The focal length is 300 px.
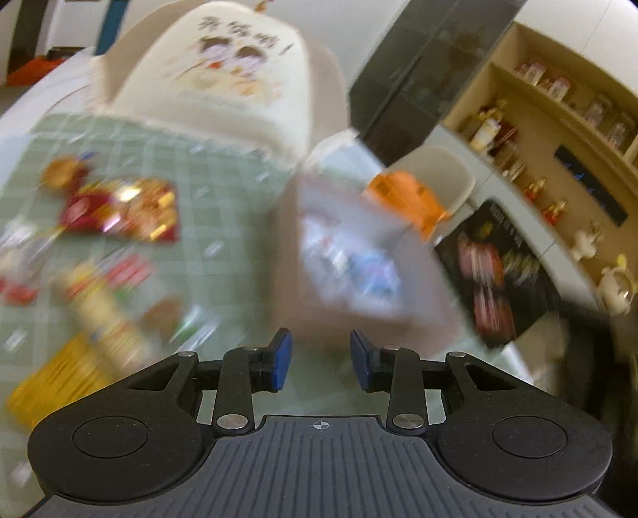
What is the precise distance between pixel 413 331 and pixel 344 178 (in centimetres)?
39.4

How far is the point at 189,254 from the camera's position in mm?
276

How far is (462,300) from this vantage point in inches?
19.01

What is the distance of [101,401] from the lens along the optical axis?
57mm

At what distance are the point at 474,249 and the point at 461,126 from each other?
1198 mm

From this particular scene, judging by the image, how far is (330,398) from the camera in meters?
0.248

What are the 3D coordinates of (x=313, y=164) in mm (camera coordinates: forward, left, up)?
(518, 11, 177)

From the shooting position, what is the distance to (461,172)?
117.8 centimetres

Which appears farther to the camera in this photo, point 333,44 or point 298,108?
point 333,44

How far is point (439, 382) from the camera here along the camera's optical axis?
0.284 ft

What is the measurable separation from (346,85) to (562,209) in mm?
1606

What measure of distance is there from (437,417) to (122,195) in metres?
0.411

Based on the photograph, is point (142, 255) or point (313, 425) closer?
point (313, 425)

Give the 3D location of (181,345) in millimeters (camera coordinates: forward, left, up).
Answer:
(213, 110, -66)

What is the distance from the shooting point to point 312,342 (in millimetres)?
274

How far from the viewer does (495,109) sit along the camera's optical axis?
1.226 metres

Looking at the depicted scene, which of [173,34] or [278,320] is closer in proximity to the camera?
[278,320]
